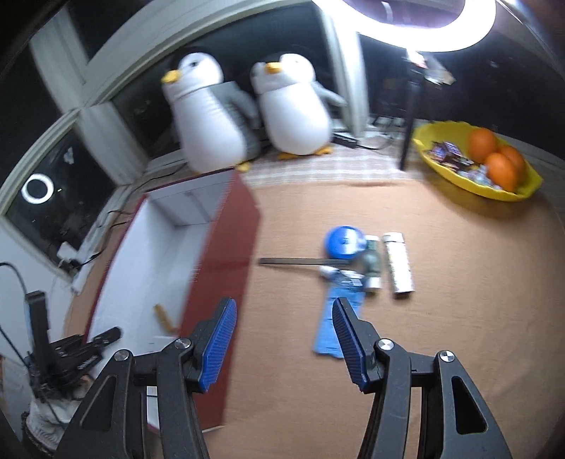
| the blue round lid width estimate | 5 cm |
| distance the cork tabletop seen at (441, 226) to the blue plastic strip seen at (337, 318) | 25 cm |
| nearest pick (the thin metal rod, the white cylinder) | the white cylinder |
